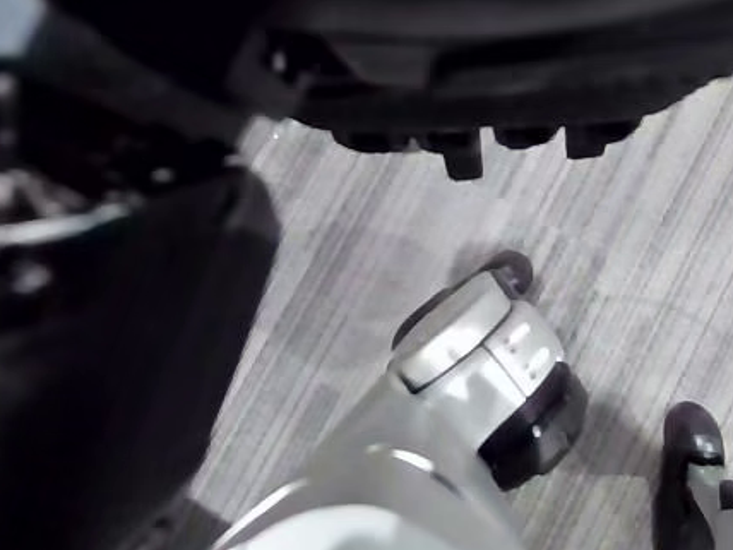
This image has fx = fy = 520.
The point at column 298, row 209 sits 26.6 in from the camera.
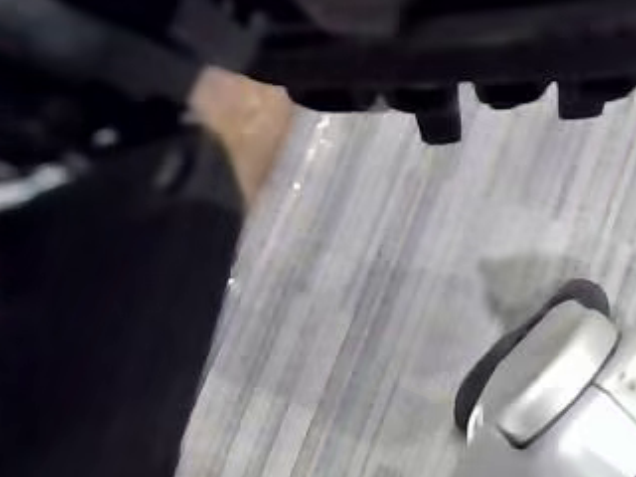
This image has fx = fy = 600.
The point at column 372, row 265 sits 26.3 in from the camera.
